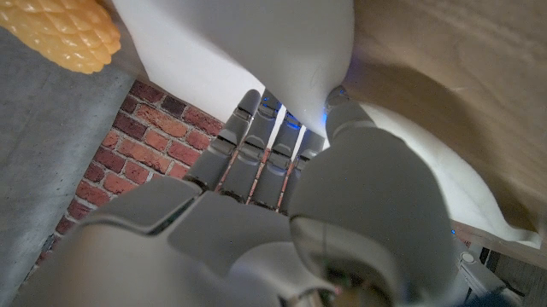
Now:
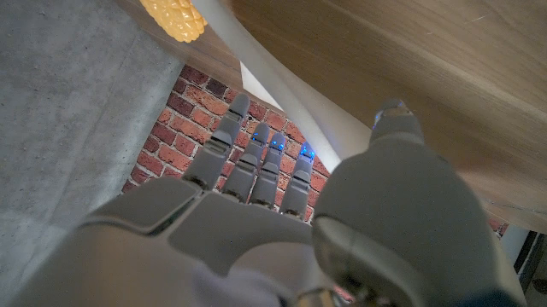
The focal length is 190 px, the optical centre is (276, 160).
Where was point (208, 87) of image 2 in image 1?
[163, 105]
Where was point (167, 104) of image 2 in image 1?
[114, 125]
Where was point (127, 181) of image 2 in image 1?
[63, 217]
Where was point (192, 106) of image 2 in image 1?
[145, 127]
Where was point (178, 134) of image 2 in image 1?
[128, 160]
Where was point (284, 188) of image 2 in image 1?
hidden
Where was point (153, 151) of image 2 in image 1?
[96, 180]
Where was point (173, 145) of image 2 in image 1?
[121, 173]
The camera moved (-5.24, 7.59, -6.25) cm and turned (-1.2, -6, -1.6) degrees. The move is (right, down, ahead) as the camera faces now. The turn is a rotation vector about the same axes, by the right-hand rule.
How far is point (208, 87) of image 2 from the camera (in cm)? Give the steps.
In image 1: (163, 105)
Lens distortion: small, but non-square pixels can throw off triangulation
Depth ≈ 84.6 cm
